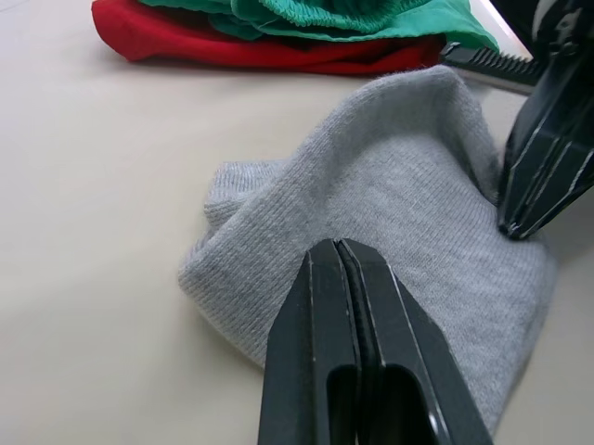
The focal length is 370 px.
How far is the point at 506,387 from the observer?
0.284 feet

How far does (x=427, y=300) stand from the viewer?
9.6cm

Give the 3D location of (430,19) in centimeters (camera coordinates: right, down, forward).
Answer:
(7.6, -11.6, 20.7)

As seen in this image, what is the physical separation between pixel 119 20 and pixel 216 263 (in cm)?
18.3

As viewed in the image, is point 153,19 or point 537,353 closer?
point 537,353

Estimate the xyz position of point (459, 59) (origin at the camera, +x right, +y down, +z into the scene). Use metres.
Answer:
(0.094, -0.094, 0.210)

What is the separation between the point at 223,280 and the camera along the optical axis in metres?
0.086

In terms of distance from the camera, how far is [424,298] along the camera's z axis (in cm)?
9.7

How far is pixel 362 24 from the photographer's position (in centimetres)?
20.1

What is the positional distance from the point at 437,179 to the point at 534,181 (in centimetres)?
3.0

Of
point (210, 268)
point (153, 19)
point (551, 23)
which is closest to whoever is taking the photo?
point (210, 268)

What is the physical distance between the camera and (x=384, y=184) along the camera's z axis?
115 mm

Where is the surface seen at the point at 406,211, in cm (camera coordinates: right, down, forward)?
(3.4, -0.3, 11.3)

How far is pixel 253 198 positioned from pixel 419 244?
52mm

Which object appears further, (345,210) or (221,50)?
(221,50)

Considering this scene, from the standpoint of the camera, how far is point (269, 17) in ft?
0.620

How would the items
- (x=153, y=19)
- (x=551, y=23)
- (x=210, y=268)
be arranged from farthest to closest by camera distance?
(x=153, y=19) → (x=551, y=23) → (x=210, y=268)

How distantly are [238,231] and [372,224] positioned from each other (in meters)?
0.042

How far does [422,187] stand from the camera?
0.384 feet

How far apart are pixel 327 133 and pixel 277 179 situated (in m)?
0.020

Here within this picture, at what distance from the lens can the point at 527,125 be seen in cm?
12.3

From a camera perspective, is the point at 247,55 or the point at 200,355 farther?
the point at 247,55
